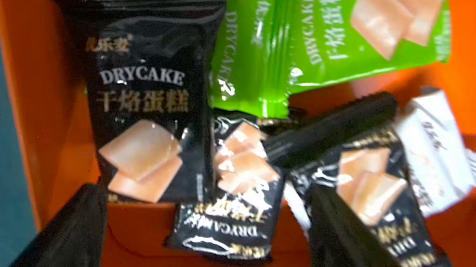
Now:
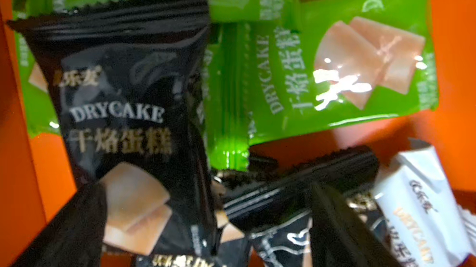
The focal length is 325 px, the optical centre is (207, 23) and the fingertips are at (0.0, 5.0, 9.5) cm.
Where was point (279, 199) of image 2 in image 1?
[310, 142]
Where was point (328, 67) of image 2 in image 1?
[362, 22]
